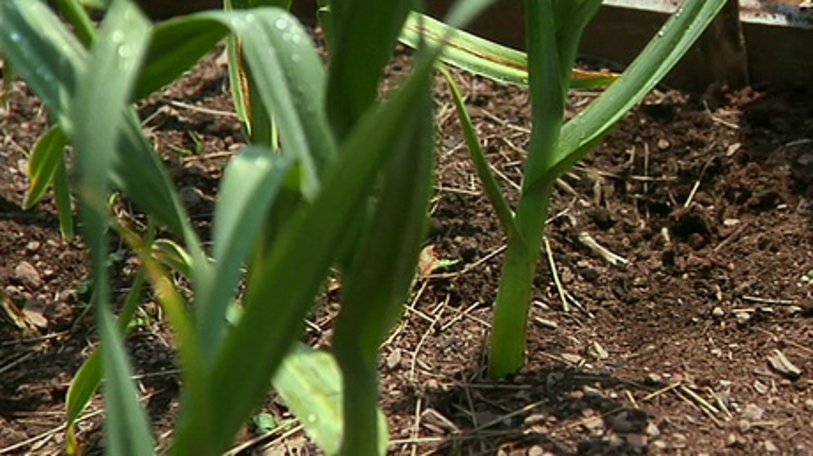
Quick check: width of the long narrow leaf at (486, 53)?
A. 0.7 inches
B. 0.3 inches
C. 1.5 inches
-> A.
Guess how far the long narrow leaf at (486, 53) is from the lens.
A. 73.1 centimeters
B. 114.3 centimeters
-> B.
